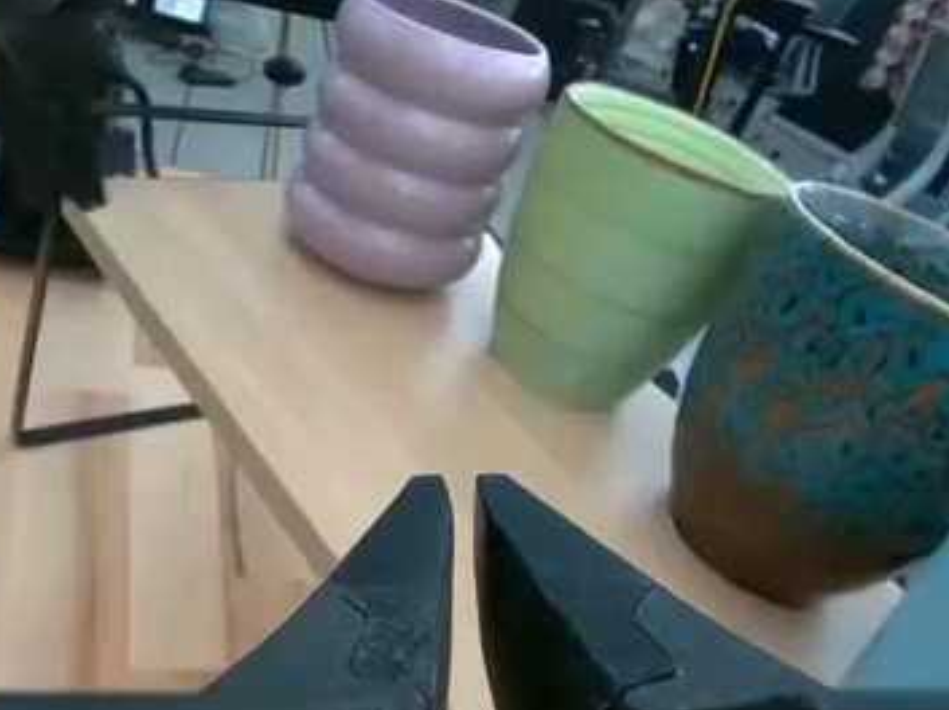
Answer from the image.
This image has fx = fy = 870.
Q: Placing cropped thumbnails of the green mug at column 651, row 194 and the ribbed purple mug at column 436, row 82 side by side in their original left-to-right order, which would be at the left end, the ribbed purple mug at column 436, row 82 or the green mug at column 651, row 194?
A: The ribbed purple mug.
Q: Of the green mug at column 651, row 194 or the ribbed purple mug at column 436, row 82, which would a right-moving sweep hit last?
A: The green mug.
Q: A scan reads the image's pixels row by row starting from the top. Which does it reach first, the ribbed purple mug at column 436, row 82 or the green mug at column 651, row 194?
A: The ribbed purple mug.
